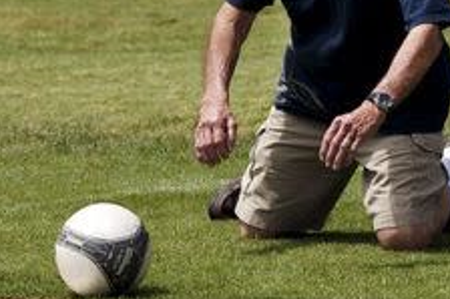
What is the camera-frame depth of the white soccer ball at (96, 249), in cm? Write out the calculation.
Edge pixels: (54, 249), (149, 249)
Real size parallel to the image plane ≈ 29.7 cm
Apparent size = 149 − 54 = 95 px
Focal length ≈ 3590 px
Distance = focal length × real size / apparent size = 3590 × 29.7 / 95 = 1122.3 cm
